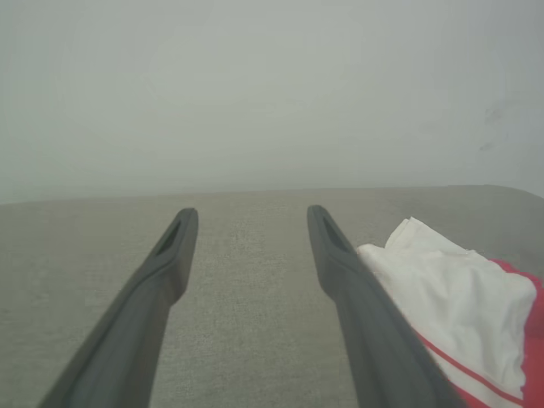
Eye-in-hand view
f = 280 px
Which is the more distant of the garment near (459,300) and the spot at pixel (335,126)? Format: JSON
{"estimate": "spot at pixel (335,126)"}
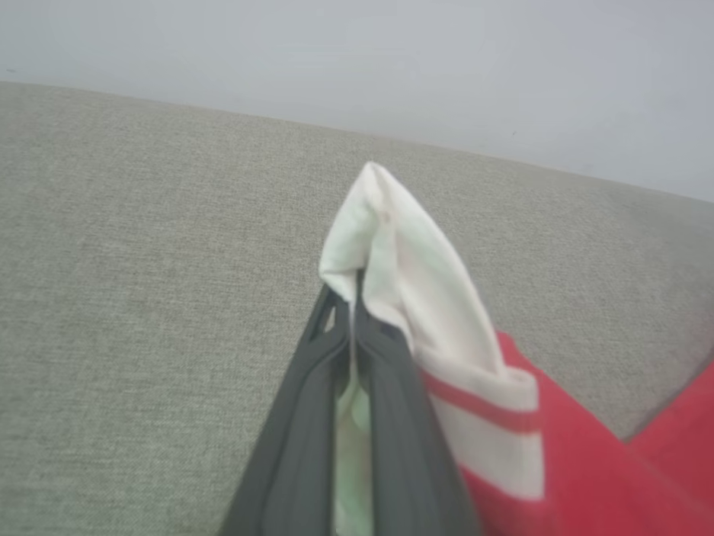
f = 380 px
Which is the more distant of the spot at pixel (317,129) and the pale wall near (419,59)? Format: JSON
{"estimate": "pale wall near (419,59)"}
